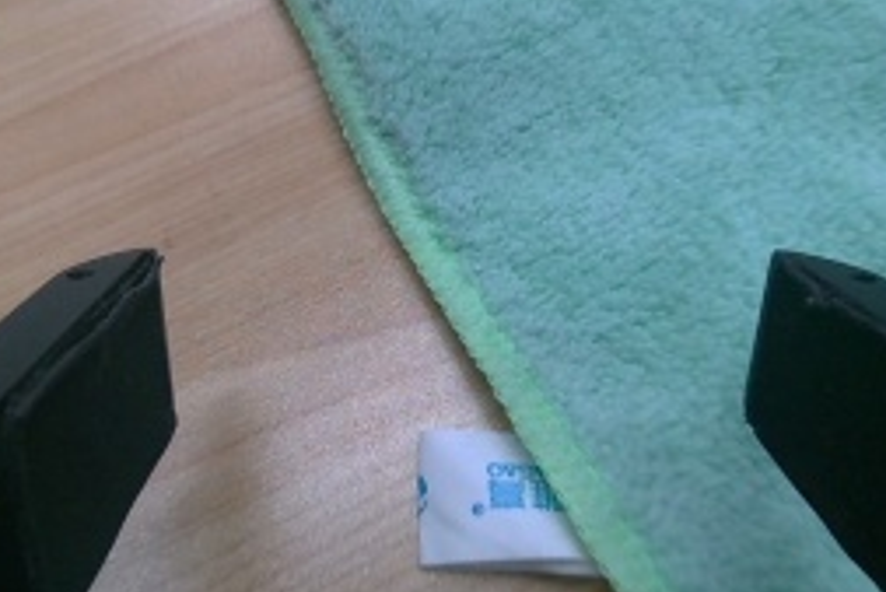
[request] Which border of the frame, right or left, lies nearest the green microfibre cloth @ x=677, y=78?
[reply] Right.
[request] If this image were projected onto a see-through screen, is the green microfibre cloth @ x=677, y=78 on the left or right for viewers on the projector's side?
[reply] Right.
